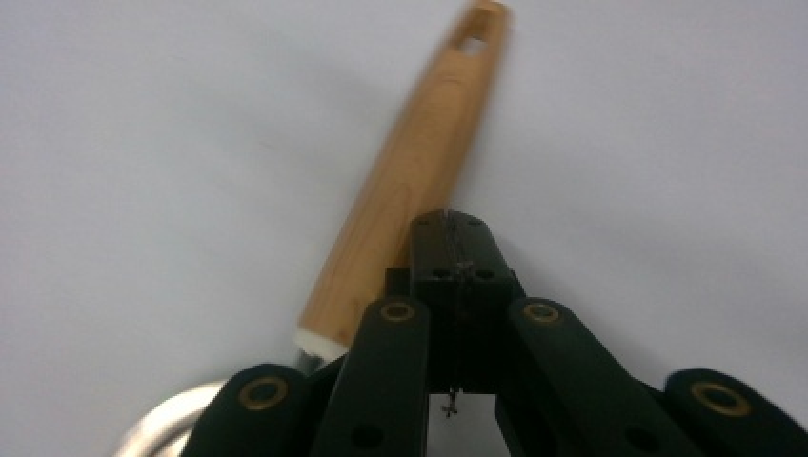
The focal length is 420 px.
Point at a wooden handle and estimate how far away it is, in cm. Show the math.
Pixel: (414, 174)
Endpoints: (376, 164), (446, 199)
Size in pixels = sqrt((446 - 376)^2 + (199 - 164)^2) = 78 px
True size: about 2.4 cm
Distance from the camera = focal length * true size / size in pixels = 420 * 2.4 / 78 = 12.9 cm
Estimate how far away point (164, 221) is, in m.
0.118
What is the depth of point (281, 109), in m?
0.131
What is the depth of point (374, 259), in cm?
9.4
